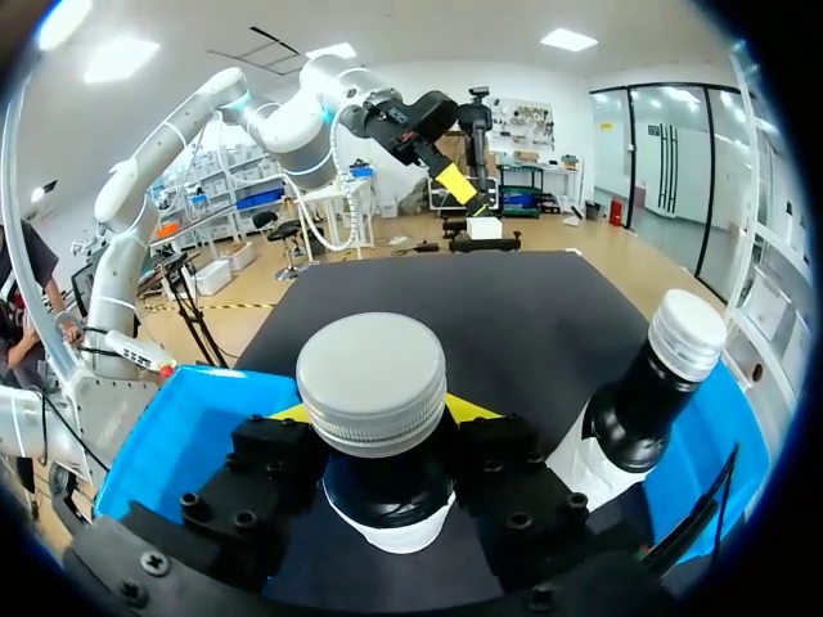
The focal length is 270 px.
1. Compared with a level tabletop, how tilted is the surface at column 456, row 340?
0°
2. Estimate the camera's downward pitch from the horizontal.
33°
